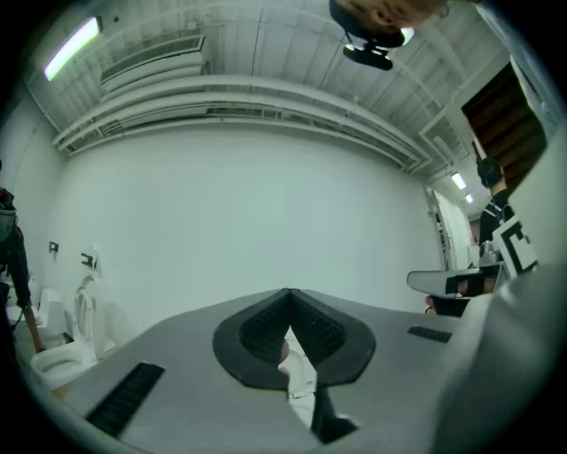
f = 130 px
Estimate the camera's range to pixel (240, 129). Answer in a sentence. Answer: The z-distance from the camera to pixel (240, 129) is 114.8 cm.
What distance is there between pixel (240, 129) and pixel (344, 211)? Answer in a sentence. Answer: As the crow flies, pixel (240, 129) to pixel (344, 211) is 128.7 cm.
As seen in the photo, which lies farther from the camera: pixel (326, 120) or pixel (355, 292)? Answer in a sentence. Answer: Between pixel (326, 120) and pixel (355, 292), the greater distance from the camera belongs to pixel (326, 120).
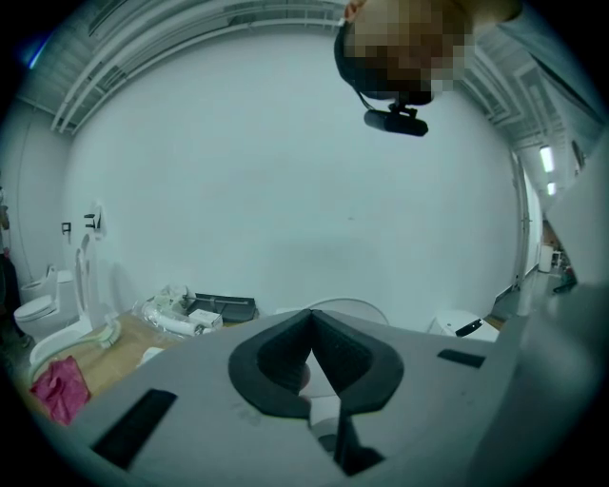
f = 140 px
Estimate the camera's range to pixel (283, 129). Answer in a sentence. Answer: The z-distance from the camera to pixel (283, 129) is 50.8 cm.
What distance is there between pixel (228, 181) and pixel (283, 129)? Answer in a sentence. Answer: As the crow flies, pixel (228, 181) to pixel (283, 129) is 31.2 cm.
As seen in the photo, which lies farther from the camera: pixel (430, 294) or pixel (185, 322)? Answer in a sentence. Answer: Between pixel (430, 294) and pixel (185, 322), the greater distance from the camera belongs to pixel (430, 294).
